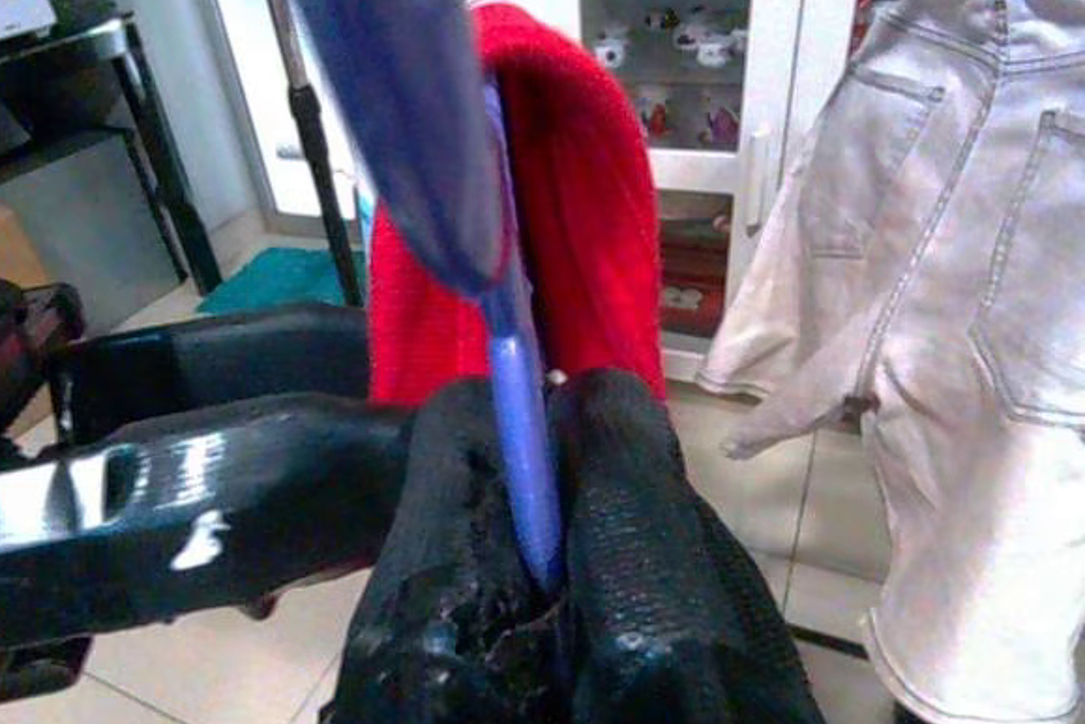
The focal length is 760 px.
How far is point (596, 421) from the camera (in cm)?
7.8
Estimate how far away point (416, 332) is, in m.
0.121
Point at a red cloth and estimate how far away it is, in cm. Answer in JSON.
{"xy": [579, 156], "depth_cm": 11.6}
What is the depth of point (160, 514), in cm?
9.8
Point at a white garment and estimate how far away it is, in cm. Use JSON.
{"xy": [911, 291], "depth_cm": 51.7}
